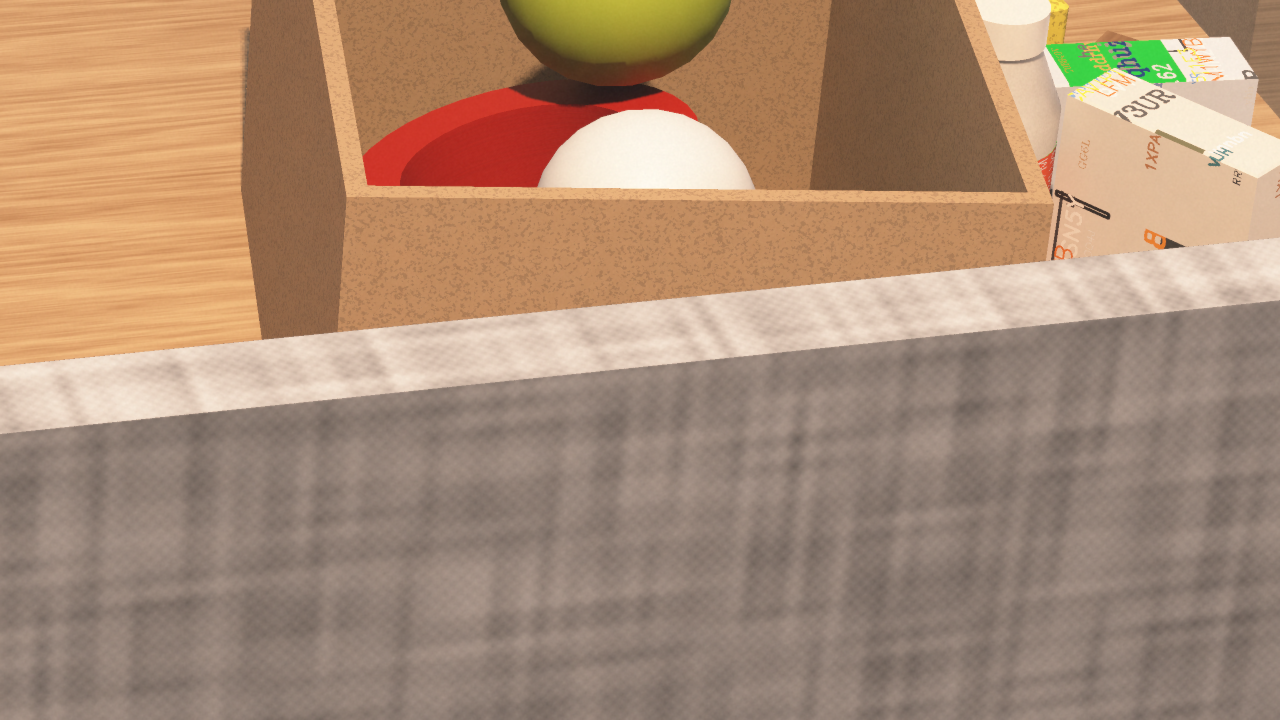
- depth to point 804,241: 1.55m
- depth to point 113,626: 0.90m
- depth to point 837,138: 1.83m
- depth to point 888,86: 1.75m
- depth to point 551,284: 1.54m
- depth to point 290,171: 1.68m
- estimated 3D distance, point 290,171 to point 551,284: 0.17m
